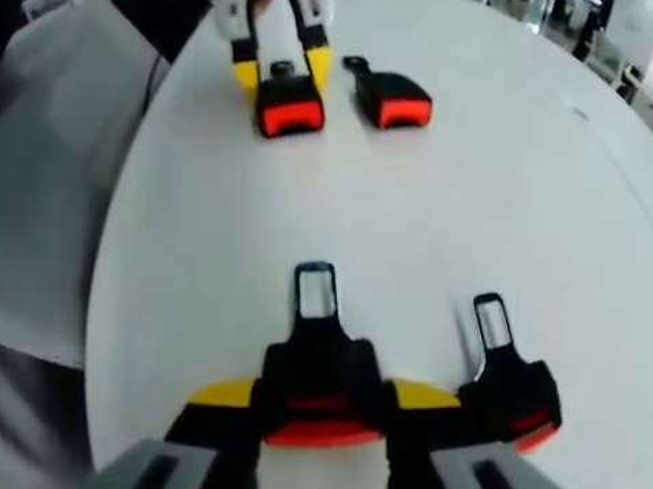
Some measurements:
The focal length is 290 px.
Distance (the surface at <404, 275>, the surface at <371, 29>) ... 451 mm.
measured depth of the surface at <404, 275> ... 155 mm.
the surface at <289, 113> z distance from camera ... 198 mm.
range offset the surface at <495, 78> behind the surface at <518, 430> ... 226 mm.
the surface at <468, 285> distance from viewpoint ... 152 mm.
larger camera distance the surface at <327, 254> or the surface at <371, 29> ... The surface at <371, 29>.
